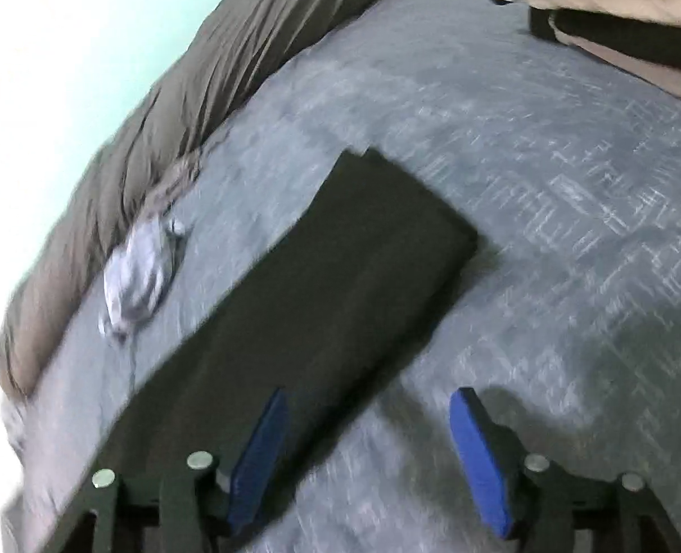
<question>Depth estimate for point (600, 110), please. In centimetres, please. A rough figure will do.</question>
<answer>Roughly 15 centimetres from the viewpoint.</answer>
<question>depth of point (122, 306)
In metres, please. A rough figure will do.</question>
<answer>Estimated at 0.37 metres.</answer>
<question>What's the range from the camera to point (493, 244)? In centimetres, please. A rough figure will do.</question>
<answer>About 16 centimetres.</answer>
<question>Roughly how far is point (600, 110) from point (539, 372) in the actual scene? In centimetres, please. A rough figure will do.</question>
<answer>About 16 centimetres.</answer>
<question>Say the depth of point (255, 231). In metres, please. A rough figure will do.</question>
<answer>Estimated at 0.31 metres.</answer>
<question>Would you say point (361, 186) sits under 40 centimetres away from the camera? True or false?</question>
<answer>True</answer>
